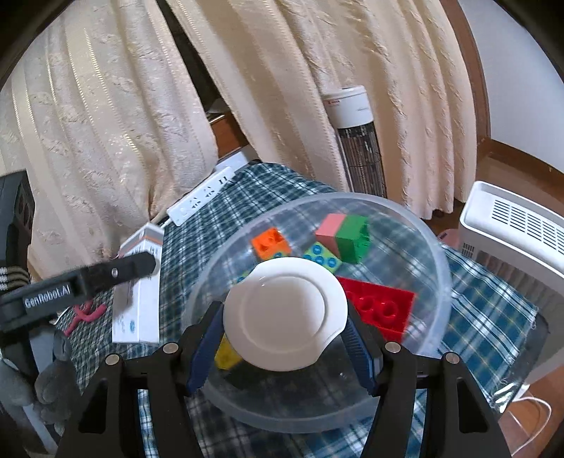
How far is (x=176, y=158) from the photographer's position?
0.378 metres

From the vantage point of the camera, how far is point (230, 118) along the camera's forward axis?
503mm

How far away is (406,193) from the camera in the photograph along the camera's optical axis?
2.474 ft

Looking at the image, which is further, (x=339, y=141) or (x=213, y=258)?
(x=339, y=141)

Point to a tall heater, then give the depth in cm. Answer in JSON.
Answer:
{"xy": [356, 141], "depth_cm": 50.1}

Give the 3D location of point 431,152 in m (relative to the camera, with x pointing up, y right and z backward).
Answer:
(0.447, 0.693, -0.773)

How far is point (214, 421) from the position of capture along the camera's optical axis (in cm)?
12.4

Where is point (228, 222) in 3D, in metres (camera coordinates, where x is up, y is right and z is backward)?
(0.043, -0.093, -0.355)

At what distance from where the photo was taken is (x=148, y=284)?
0.143m

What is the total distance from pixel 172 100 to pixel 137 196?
0.245 meters

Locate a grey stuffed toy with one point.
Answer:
[53, 379]

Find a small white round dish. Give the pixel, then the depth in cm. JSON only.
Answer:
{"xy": [286, 314], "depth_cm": 10.7}

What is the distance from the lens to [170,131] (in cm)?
34.2

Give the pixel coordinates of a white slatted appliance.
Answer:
[517,225]

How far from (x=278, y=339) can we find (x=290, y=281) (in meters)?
0.033

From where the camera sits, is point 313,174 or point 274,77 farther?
point 313,174

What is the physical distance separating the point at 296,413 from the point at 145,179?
1.837 feet

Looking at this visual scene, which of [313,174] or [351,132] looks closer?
[351,132]

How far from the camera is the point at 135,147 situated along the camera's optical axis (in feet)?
1.309

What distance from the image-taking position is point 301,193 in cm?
32.2

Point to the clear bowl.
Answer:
[433, 247]

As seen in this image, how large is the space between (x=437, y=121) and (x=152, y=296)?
1148mm
